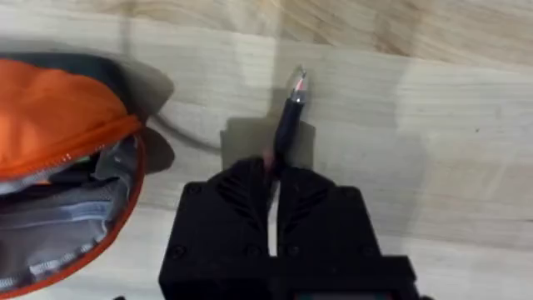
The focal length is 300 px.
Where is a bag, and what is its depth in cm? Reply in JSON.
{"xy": [72, 149], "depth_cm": 12.0}
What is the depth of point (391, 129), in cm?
19.2
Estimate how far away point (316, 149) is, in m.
0.20
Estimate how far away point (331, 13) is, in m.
0.16
